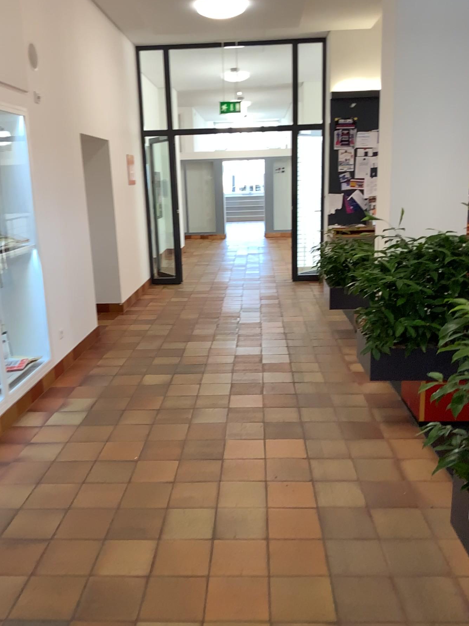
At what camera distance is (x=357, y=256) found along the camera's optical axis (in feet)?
13.0

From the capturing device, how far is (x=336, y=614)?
84.2 inches

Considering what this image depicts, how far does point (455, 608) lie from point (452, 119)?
3348 mm

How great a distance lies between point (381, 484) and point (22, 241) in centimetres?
317

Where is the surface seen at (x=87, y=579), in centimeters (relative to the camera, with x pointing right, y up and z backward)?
(-61, -111, -236)

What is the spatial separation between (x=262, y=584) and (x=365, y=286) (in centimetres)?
204

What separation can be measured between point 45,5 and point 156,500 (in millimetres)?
4045

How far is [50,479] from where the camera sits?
3143 mm

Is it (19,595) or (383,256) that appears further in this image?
(383,256)

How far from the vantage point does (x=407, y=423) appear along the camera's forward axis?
3684mm

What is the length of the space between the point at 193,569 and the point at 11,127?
3.46 m

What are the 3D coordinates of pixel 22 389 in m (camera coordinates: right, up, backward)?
(-1.57, -0.56, -4.14)

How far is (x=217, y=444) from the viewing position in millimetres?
3505

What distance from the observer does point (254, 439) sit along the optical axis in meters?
3.56

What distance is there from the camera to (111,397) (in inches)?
169

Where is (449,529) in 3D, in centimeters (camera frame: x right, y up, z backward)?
(99, -99, -259)

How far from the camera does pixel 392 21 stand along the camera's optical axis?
405cm

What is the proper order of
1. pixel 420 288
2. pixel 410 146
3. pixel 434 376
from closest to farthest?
1. pixel 434 376
2. pixel 420 288
3. pixel 410 146

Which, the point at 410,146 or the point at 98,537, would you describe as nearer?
the point at 98,537

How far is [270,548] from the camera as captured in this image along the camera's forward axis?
2.53m

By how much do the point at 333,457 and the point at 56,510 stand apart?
61.3 inches

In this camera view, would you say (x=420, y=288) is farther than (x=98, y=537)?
Yes

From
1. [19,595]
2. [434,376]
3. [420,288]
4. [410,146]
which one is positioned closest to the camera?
[19,595]
